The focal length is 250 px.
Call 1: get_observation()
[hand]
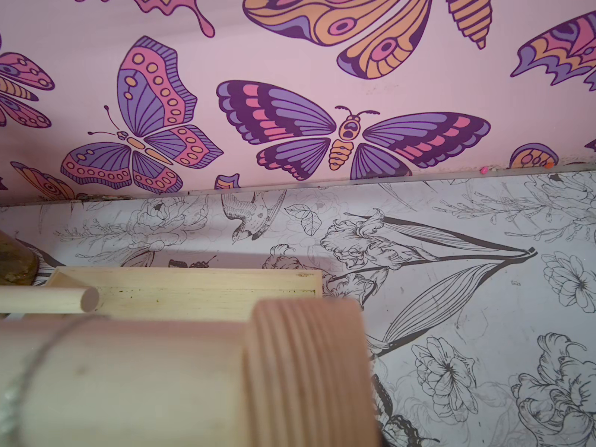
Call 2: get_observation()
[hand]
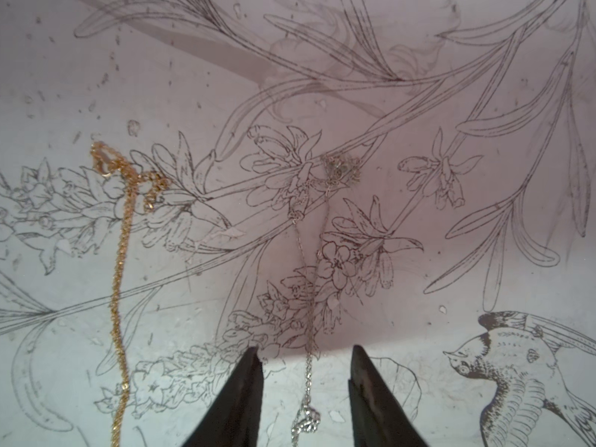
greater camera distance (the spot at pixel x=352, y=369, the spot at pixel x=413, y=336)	the spot at pixel x=413, y=336
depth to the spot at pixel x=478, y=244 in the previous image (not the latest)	30.6 cm
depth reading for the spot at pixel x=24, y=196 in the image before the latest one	50.5 cm
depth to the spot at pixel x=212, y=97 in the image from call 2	11.8 cm
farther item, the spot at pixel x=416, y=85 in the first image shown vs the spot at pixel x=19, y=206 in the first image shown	the spot at pixel x=19, y=206 in the first image shown
